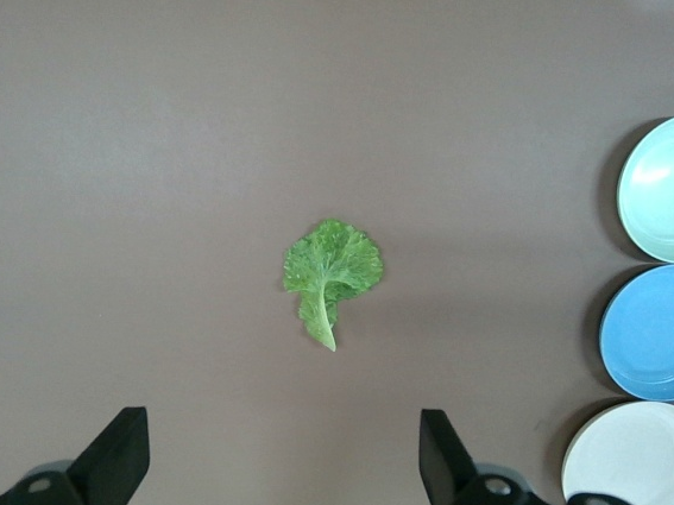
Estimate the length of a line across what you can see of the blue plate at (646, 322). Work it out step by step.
Actual size ~ 18.6 cm
Edges: (644, 272), (644, 398)
Size in the image = 398 - 272 = 126 px
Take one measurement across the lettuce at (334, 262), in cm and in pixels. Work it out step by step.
Actual size ~ 14.4 cm
Edges: (299, 318), (356, 229)
Size in the image = sqrt((356 - 299)**2 + (318 - 229)**2) = 106 px
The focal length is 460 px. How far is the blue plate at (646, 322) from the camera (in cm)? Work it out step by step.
Depth = focal length * actual size / size in the image = 460 * 18.6 / 126 = 67.9 cm
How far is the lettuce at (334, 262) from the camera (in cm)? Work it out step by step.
Depth = focal length * actual size / size in the image = 460 * 14.4 / 106 = 62.5 cm
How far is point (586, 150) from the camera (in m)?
0.617
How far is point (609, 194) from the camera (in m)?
0.627
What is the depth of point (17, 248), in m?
0.606
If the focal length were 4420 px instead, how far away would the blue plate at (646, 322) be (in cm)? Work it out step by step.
Depth = focal length * actual size / size in the image = 4420 * 18.6 / 126 = 652.5 cm
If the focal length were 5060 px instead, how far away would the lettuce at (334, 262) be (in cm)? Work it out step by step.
Depth = focal length * actual size / size in the image = 5060 * 14.4 / 106 = 687.4 cm
